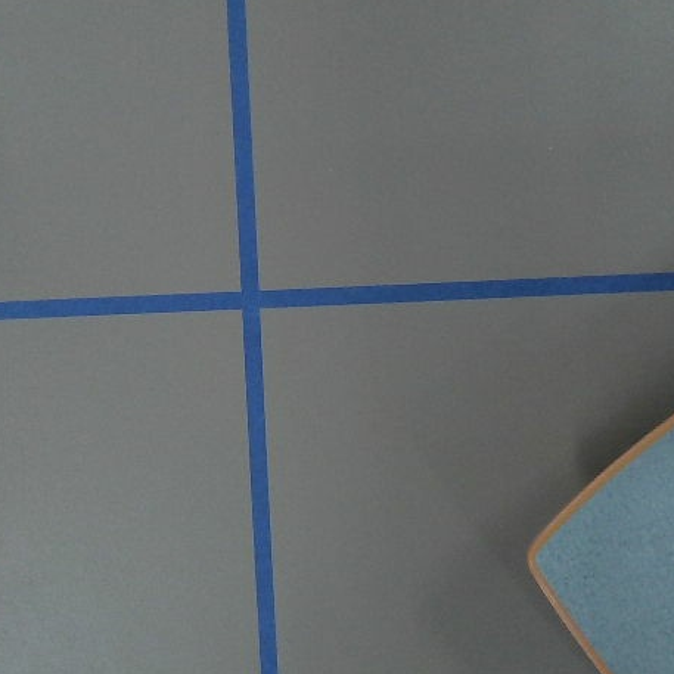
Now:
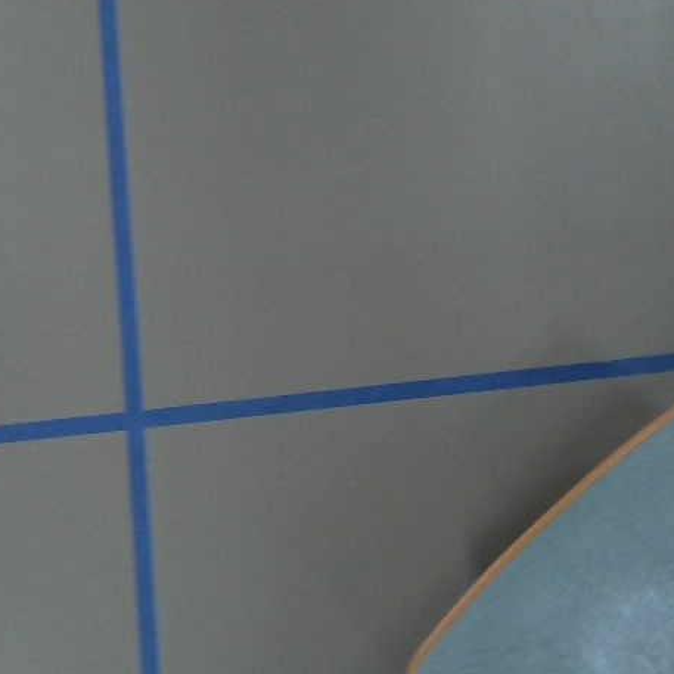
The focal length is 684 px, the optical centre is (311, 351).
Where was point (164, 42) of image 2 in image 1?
out of view
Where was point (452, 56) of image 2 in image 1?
out of view
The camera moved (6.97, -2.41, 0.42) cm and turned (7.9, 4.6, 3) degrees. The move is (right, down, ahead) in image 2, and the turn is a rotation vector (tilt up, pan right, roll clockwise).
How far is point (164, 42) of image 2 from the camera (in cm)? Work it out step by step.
In image 1: out of view, so can't triangulate
Depth by eye ~ 39.2 cm
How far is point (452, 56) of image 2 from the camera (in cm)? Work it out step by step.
In image 1: out of view, so can't triangulate
Depth by eye ~ 40.2 cm
